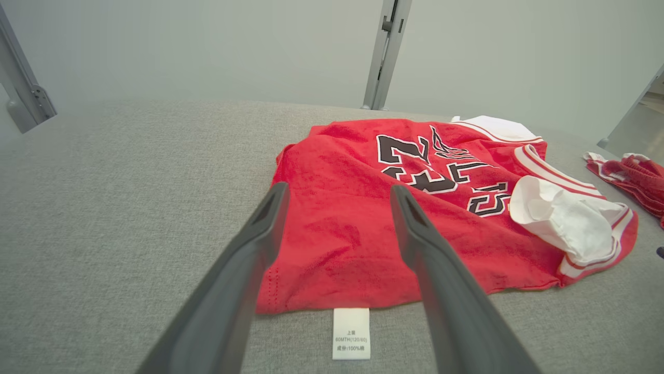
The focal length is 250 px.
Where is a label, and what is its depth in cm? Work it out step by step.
Location: (350, 332)
Endpoints: (332, 334), (370, 334)
Apparent size = 370 - 332 = 38 px
Actual size ~ 2.6 cm
Distance = focal length * actual size / apparent size = 250 * 2.6 / 38 = 17.1 cm
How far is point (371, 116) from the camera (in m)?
0.45
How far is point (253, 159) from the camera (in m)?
0.29
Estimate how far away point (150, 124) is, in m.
0.33
